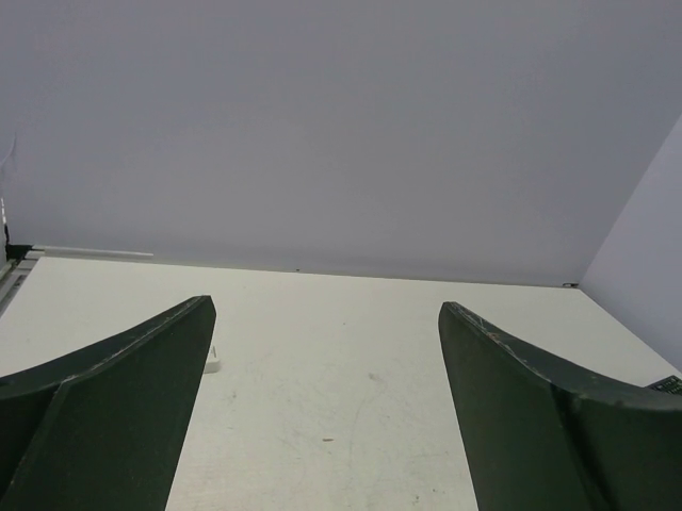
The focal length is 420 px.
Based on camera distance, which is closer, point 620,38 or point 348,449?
point 348,449

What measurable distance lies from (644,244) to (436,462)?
2.365 ft

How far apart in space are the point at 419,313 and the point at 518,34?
483 millimetres

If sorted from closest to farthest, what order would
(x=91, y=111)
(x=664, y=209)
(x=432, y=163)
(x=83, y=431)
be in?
(x=83, y=431) → (x=91, y=111) → (x=432, y=163) → (x=664, y=209)

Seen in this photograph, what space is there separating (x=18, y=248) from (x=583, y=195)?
106.2 centimetres

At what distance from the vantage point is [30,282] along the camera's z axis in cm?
58.8

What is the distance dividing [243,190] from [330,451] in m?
0.44

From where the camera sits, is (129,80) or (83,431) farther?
(129,80)

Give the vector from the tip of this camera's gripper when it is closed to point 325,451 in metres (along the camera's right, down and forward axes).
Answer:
(-0.010, 0.196, 0.315)

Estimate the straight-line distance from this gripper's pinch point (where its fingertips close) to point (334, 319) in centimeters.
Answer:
53.1

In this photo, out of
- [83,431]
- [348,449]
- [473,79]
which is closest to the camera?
[83,431]

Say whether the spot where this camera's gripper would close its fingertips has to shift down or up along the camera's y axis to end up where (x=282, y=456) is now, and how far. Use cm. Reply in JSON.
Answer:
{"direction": "down", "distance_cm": 19.4}

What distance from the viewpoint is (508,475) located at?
89 mm

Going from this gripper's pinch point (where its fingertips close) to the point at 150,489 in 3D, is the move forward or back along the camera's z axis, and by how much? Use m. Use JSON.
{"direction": "back", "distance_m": 0.045}

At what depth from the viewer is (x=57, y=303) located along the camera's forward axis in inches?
22.27

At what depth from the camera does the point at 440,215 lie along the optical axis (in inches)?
32.44

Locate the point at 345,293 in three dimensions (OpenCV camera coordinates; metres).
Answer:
(0.012, 0.058, 0.746)

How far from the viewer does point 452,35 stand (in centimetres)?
63.7

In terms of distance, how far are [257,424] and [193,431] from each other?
70mm

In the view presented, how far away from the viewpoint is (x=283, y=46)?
0.59 metres

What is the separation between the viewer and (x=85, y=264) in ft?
2.13

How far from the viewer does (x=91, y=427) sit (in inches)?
3.12

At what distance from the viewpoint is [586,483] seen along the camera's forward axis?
65 millimetres

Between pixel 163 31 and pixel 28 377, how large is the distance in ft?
1.97

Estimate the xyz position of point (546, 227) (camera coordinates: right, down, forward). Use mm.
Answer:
(452, -72, 908)

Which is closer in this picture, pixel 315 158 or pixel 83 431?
pixel 83 431

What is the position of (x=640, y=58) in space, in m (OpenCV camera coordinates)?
(0.536, -0.359, 0.734)
